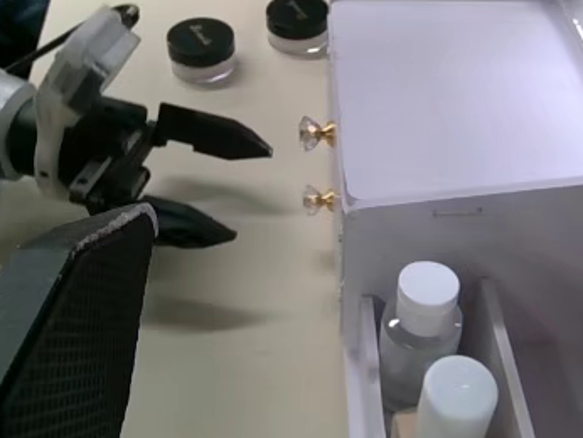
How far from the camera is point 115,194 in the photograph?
35.9 cm

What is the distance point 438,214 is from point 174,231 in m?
0.154

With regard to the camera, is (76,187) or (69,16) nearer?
(76,187)

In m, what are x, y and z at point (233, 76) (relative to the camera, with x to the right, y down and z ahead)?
(-0.046, -0.112, 0.516)

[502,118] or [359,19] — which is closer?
[502,118]

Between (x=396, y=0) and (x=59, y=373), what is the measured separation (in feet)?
1.100

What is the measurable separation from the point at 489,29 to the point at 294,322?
0.190 meters

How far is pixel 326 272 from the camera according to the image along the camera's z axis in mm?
388

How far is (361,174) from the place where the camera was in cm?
27.5

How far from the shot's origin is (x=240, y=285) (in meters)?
0.383

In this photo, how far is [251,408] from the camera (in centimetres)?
33.7

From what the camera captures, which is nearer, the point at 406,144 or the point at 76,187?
the point at 406,144

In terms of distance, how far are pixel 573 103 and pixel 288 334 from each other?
187 millimetres

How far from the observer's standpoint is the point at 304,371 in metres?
0.350

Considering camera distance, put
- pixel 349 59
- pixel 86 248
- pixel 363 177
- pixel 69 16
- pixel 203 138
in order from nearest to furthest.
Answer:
pixel 86 248, pixel 363 177, pixel 349 59, pixel 203 138, pixel 69 16

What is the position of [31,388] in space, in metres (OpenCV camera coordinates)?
(-0.024, 0.015, 0.063)

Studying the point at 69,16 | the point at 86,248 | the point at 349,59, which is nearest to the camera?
the point at 86,248

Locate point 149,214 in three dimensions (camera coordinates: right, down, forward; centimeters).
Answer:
(-2.1, -0.1, 9.8)

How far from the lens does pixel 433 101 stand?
0.304m

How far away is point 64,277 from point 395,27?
0.307 metres

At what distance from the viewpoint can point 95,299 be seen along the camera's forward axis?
7.7 cm

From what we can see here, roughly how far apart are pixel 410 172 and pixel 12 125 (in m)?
0.227

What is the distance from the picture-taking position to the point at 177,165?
446 millimetres
